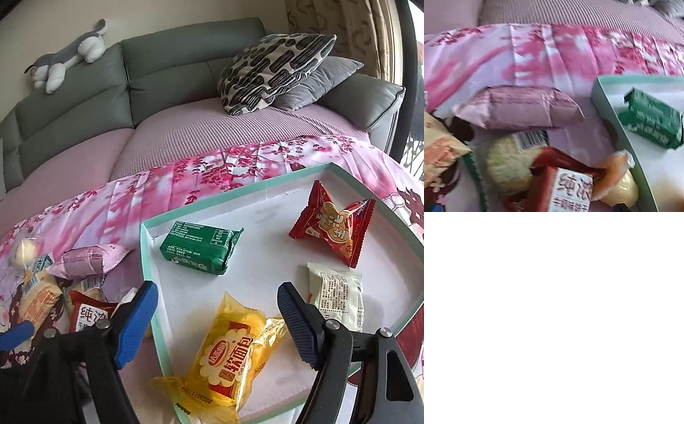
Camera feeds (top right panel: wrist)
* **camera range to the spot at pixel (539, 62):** 0.260 m.
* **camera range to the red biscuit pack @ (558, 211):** 0.111 m.
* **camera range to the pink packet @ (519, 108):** 0.153 m.
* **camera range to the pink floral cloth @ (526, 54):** 0.269 m.
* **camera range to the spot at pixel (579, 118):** 0.154 m.
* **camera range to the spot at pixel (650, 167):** 0.178 m.
